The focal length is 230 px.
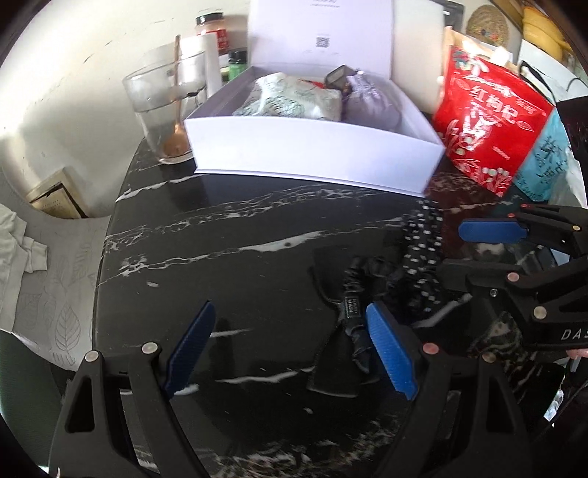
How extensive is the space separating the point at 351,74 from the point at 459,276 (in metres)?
0.27

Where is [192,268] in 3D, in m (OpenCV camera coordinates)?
(-0.069, 0.022, 0.146)

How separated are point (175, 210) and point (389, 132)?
0.19 metres

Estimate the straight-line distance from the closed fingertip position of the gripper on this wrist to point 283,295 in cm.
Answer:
0.8

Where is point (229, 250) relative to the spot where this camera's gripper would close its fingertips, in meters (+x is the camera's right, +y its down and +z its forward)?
(-0.044, -0.026, 0.025)

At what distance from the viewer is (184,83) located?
0.497 ft

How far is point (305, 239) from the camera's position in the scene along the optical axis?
0.16 m

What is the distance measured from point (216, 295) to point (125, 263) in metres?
0.09

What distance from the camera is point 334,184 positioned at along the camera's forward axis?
197mm

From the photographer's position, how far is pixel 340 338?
0.399 feet

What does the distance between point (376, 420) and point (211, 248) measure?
0.16 meters

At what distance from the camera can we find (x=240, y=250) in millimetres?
156

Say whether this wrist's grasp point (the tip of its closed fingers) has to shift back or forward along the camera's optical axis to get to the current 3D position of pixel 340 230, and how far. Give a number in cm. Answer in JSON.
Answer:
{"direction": "forward", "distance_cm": 3.7}

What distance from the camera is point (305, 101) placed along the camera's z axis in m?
0.16

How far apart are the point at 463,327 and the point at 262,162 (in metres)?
0.21

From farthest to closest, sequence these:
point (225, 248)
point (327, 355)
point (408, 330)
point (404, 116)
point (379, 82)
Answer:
point (379, 82) → point (404, 116) → point (225, 248) → point (327, 355) → point (408, 330)

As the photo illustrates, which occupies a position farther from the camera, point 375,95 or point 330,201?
point 375,95

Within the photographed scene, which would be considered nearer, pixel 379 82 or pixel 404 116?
pixel 404 116

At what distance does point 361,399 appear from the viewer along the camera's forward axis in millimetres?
99

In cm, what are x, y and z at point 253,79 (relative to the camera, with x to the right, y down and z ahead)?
(-6.0, -25.0, 29.2)

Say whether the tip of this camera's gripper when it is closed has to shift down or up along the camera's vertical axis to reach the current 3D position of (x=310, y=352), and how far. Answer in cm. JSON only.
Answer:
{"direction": "down", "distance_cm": 3.1}

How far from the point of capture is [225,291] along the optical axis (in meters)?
0.14

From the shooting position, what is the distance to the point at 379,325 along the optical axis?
0.10 m

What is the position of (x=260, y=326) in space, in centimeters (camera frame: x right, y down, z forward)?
(-1.8, 5.3, 12.6)

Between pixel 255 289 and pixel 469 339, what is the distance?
0.526ft

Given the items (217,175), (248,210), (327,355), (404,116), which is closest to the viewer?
(327,355)

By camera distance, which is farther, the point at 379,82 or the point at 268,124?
the point at 379,82
